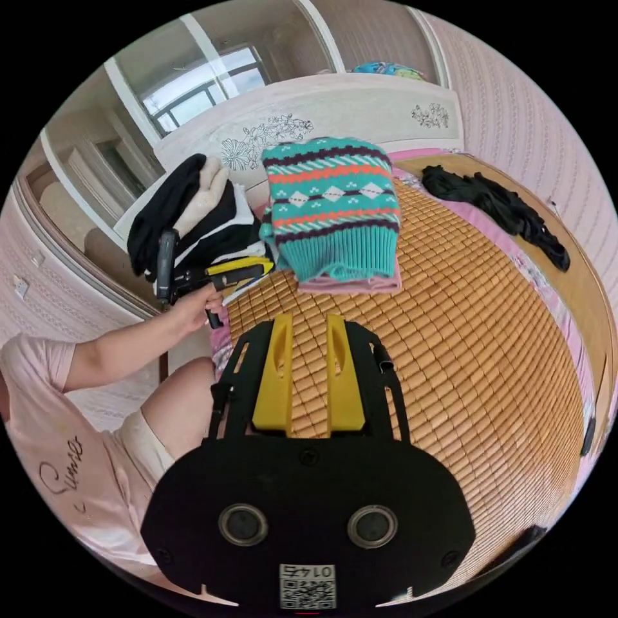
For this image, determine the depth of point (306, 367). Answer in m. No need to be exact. 0.35 metres
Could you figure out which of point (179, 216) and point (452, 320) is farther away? Point (452, 320)
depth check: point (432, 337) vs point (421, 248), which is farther Point (421, 248)
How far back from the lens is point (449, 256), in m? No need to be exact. 0.37 metres
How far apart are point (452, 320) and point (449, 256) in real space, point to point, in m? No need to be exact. 0.19 metres
